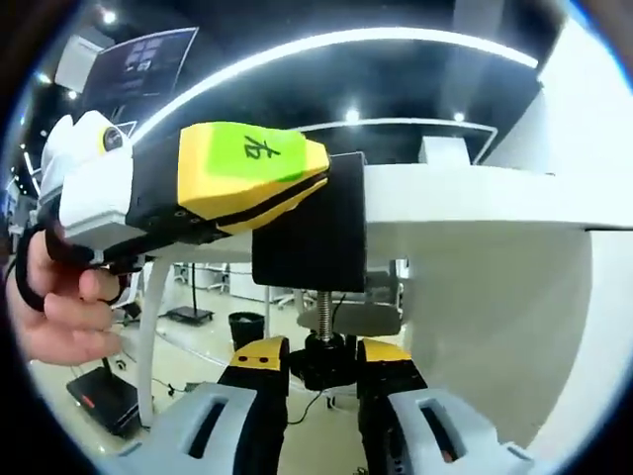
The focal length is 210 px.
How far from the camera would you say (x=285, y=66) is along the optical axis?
74.16 inches

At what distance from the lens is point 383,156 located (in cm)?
385.8

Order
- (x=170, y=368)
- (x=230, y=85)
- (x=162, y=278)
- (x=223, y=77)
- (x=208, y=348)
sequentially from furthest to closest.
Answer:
1. (x=230, y=85)
2. (x=223, y=77)
3. (x=208, y=348)
4. (x=170, y=368)
5. (x=162, y=278)

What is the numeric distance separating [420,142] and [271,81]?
2679mm

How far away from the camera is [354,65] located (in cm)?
186.9

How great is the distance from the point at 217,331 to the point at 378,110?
11.263 ft

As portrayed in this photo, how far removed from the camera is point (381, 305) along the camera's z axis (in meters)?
1.06

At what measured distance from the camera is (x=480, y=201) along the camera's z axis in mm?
64

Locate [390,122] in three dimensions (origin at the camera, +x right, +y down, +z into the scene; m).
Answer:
(0.947, -1.714, 2.647)

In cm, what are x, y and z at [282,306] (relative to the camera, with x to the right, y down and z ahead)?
(-58.3, 91.0, 265.4)

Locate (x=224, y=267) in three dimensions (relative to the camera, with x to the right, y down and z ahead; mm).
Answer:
(-1659, 479, 3095)

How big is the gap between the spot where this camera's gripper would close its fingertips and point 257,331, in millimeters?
1303

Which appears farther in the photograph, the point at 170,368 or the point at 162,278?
the point at 170,368

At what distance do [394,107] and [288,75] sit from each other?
157.3 cm

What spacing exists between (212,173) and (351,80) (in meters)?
2.92

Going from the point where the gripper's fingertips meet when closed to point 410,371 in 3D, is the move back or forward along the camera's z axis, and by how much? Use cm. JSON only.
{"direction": "back", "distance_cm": 6.1}

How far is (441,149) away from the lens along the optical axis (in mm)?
2678

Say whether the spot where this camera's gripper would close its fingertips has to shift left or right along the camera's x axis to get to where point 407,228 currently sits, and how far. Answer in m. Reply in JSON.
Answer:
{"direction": "right", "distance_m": 0.022}

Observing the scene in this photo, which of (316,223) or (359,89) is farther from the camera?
(359,89)

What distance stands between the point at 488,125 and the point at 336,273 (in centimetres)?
402.2

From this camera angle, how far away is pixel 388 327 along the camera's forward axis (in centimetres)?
85.2

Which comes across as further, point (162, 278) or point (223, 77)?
point (223, 77)

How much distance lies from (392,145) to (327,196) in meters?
3.97

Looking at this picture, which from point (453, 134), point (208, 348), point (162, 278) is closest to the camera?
point (162, 278)

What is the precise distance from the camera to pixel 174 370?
0.78 meters

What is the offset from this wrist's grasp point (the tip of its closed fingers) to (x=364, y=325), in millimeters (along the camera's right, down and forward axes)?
(163, 338, 753)

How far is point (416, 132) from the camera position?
294.0cm
